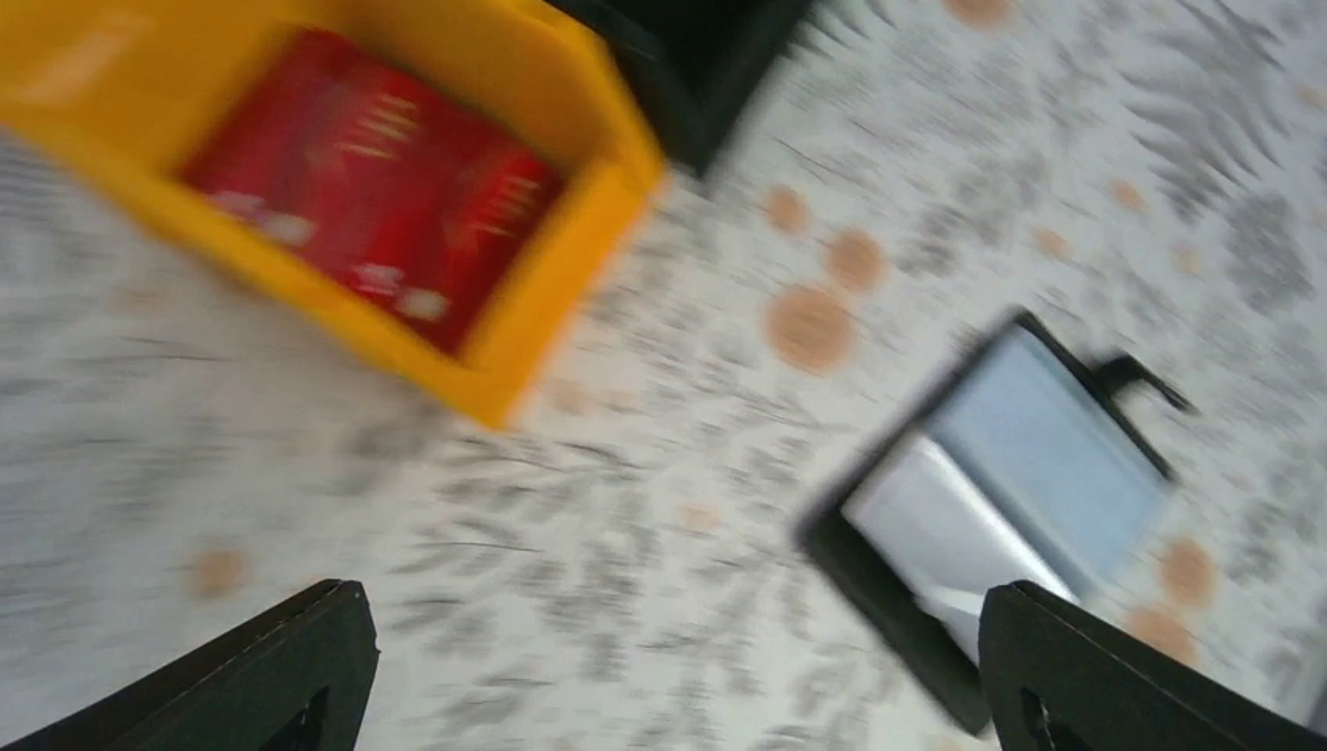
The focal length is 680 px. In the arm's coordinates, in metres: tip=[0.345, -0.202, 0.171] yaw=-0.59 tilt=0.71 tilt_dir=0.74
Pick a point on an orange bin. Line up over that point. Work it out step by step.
Orange bin: at (125, 71)
Going straight down, the gripper lands at: (592, 576)
Error right in the picture ~ -0.159 m
Error up in the picture ~ 0.163 m
Picture right, in the arm's axes = (cos(yaw), sin(yaw)) = (cos(-0.59), sin(-0.59)) = (0.831, -0.556)
Picture up, in the arm's axes = (-sin(yaw), cos(yaw)) = (0.556, 0.831)
Move = error right * picture right + error up * picture up = -0.159 * (0.831, -0.556) + 0.163 * (0.556, 0.831) = (-0.042, 0.224) m
Target = tip + move = (0.345, -0.202) + (-0.042, 0.224) = (0.303, 0.022) m
Distance to move = sqrt((-0.042)**2 + 0.224**2) = 0.228 m
Lined up already (within 0.02 m)? 0.228 >= 0.02, so no
